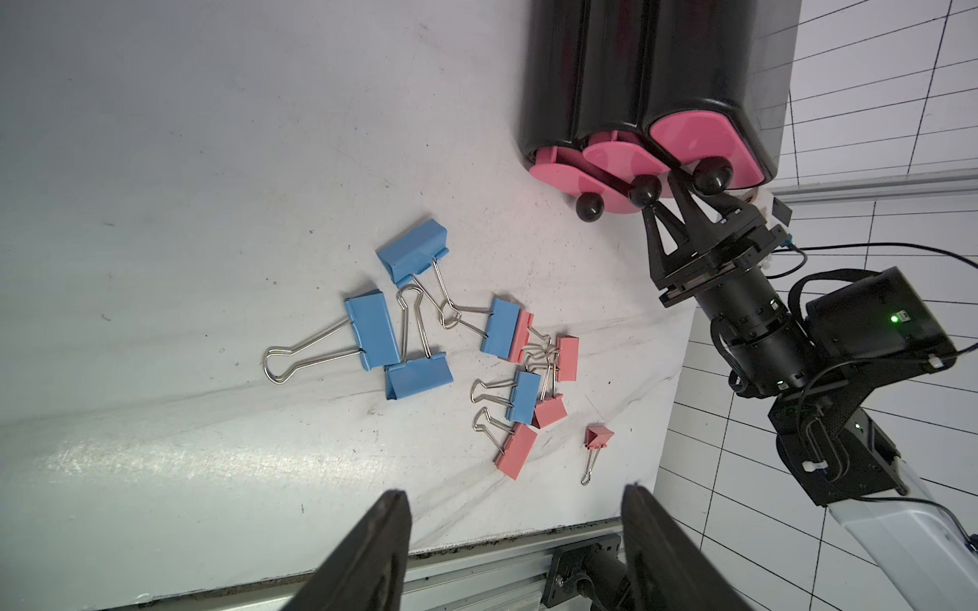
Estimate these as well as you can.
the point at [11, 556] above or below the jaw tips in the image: below
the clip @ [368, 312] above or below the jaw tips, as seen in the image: above
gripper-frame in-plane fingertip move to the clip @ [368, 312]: left: 93 millimetres, down: 23 millimetres
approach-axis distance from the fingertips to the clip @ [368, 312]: 149 millimetres
